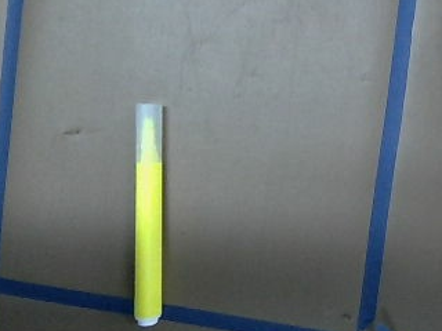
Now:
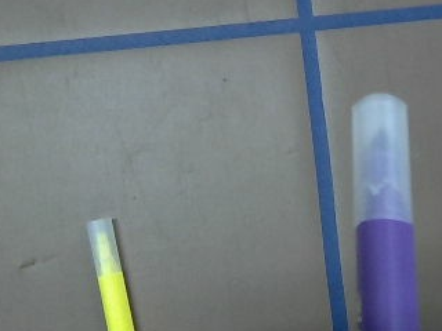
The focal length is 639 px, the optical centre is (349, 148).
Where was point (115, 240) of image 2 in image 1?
[161, 129]
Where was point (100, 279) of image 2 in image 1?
[138, 165]
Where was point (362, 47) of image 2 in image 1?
out of view
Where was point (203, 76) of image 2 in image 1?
out of view
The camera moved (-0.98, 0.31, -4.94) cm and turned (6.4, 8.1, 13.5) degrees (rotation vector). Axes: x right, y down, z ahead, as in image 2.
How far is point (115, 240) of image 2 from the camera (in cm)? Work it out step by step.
Same point in image 1: (161, 129)
Lens distortion: small
Without the rotation = (161, 129) rotated by (-6.4, -8.1, -13.5) degrees = (66, 259)
Parallax in x = 66 − 115 = -49 px
Pixels from centre = 66 − 349 = -283 px
Depth = (focal length × move right − pixels from centre × move ahead) ÷ parallax = (639 × (-0.98) − (-283) × (-4.94)) ÷ (-49) = (-626.22 − 1398.02) ÷ (-49) = -2024.24 ÷ (-49) = 41.3 cm
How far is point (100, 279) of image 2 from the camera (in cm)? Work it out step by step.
Same point in image 1: (138, 165)
Lens distortion: small
Without the rotation = (138, 165) rotated by (-6.4, -8.1, -13.5) degrees = (49, 303)
Parallax in x = 49 − 100 = -51 px
Pixels from centre = 49 − 349 = -300 px
Depth = (focal length × move right − pixels from centre × move ahead) ÷ parallax = (639 × (-0.98) − (-300) × (-4.94)) ÷ (-51) = (-626.22 − 1482) ÷ (-51) = -2108.22 ÷ (-51) = 41.3 cm
